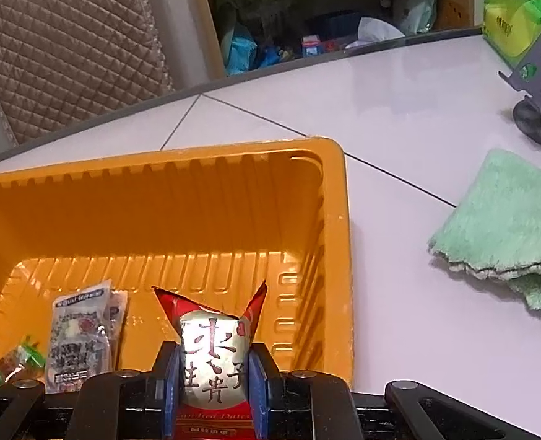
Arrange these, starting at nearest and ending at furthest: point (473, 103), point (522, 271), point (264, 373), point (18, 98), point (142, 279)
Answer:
1. point (264, 373)
2. point (522, 271)
3. point (142, 279)
4. point (473, 103)
5. point (18, 98)

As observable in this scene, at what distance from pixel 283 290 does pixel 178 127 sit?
22.4 cm

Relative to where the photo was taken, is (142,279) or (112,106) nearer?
(142,279)

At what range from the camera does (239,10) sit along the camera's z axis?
1.115 meters

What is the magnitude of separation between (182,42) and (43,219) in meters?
1.068

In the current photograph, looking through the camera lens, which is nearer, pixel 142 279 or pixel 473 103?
pixel 142 279

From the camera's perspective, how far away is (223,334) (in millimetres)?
133

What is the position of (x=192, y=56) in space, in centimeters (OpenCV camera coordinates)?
(-21.7, -47.8, 127.9)

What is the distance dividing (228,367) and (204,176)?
0.162 metres

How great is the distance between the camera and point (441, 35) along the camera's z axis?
50.7 cm

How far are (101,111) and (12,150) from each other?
0.618 meters

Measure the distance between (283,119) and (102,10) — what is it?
71.4cm

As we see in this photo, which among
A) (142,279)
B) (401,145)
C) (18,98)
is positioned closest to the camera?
(142,279)

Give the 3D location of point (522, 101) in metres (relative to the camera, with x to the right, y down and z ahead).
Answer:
(0.241, -0.112, 0.381)

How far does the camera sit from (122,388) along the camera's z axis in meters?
0.086

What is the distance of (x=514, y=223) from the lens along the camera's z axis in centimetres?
25.2

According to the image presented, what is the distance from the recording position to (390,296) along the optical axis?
262 millimetres

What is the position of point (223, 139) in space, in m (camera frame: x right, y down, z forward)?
(-0.040, -0.070, 0.401)

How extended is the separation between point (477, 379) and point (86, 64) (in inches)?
39.80

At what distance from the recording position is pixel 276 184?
0.270 m

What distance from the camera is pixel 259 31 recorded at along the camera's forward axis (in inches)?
44.37

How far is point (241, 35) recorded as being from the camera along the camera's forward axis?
1001 mm

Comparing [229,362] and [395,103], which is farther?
[395,103]
